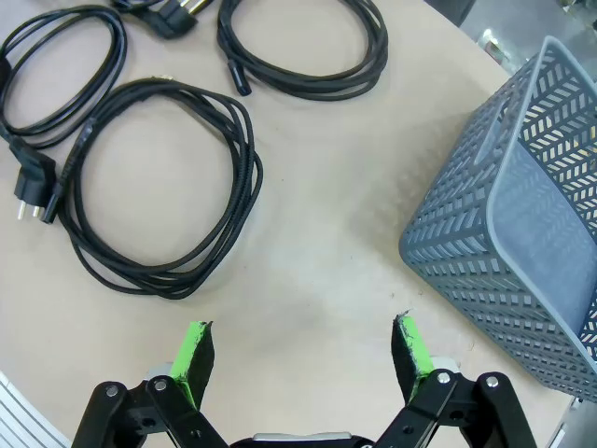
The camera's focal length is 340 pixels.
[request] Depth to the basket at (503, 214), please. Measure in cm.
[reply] 29.4 centimetres
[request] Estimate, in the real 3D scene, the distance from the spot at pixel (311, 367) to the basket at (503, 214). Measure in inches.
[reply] 9.2 inches
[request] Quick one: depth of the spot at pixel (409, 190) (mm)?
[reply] 282 millimetres
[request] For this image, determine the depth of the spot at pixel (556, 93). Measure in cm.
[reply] 23.3 centimetres
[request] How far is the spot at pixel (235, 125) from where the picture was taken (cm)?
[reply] 24.4 centimetres
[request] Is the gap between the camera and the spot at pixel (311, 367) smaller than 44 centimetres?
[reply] yes
